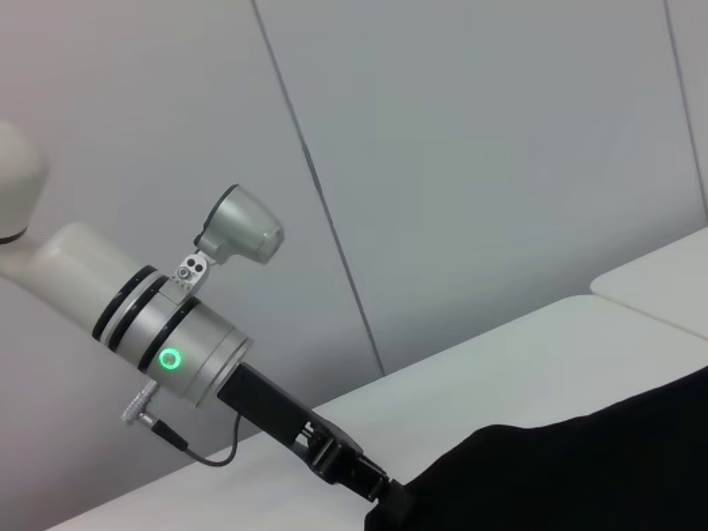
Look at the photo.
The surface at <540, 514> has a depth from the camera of 20 inches.
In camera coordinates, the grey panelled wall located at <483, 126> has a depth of 31 inches.
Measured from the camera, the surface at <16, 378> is 30 inches away.
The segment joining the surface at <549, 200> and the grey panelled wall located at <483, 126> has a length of 4 inches.
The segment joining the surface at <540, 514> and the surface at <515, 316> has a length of 15 inches.
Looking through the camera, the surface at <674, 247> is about 32 inches away.
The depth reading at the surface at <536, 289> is 34 inches.
